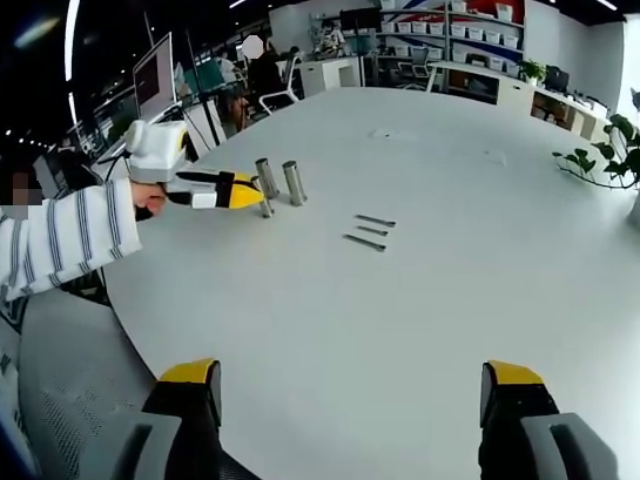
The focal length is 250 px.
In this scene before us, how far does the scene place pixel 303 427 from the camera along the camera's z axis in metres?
0.156

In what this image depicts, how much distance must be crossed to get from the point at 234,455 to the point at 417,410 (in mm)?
158

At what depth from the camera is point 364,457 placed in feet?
0.427

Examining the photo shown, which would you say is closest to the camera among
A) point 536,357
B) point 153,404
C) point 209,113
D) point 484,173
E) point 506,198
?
point 153,404

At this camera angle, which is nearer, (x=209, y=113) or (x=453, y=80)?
(x=209, y=113)

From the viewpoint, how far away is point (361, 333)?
0.208 metres

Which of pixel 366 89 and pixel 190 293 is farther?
pixel 366 89

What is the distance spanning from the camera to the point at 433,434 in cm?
13.0

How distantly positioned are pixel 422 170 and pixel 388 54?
208.77 inches

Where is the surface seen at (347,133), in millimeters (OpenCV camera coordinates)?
(60, -252, 545)

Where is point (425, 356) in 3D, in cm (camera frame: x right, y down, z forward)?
(8.8, 9.8, 18.0)

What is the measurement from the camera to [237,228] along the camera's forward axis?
0.352 meters

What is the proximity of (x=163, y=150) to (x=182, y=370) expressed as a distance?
0.827 ft

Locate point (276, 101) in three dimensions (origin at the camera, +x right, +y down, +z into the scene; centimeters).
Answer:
(-44.7, -137.1, 216.7)

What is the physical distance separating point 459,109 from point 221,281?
0.822 metres

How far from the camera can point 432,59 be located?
3500 mm

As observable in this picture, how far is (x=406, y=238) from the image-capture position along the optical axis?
279 millimetres

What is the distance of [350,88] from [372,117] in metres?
0.514

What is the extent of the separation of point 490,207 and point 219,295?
1.243 feet

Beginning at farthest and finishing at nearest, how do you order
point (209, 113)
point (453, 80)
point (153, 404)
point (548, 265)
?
point (453, 80) → point (209, 113) → point (548, 265) → point (153, 404)

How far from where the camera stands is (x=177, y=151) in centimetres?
25.1

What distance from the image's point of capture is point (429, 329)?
19.7cm

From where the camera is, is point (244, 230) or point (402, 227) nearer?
point (402, 227)
